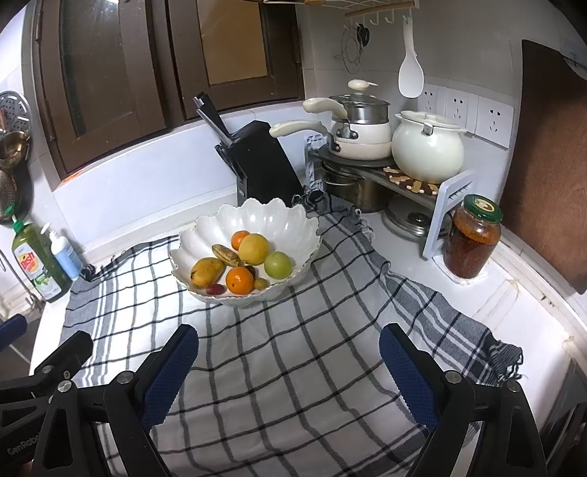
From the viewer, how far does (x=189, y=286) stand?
0.370 m

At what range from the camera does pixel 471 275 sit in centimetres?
38.0

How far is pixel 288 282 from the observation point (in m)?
0.359

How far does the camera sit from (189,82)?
50.8 centimetres

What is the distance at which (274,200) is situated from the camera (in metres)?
0.540

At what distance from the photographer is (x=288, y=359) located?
313 millimetres

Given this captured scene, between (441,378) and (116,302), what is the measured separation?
1.871ft

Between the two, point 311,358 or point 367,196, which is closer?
point 311,358

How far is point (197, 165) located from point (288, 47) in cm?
44.4

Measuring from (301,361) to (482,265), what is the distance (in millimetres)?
379

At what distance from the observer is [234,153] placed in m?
0.494

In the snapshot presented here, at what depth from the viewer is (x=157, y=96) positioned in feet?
1.476

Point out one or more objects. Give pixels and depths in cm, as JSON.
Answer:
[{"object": "yellow lemon", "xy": [253, 248], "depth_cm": 44.0}, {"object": "black knife block", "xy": [265, 159], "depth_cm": 53.6}, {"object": "white scalloped bowl", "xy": [206, 238], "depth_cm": 51.1}, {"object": "green fruit", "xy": [278, 264], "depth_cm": 41.1}, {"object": "mango", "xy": [207, 271], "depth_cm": 41.1}, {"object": "pickle jar", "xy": [471, 238], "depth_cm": 34.2}]

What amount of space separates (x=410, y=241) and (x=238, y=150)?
1.393 feet

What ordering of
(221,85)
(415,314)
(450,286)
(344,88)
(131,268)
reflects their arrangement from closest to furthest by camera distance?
1. (415,314)
2. (450,286)
3. (131,268)
4. (221,85)
5. (344,88)

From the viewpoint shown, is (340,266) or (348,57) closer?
(340,266)

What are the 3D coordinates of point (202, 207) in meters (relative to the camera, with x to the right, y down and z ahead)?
(-0.249, -0.088, 0.637)

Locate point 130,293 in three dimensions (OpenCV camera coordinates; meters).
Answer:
(-0.354, 0.113, 0.436)
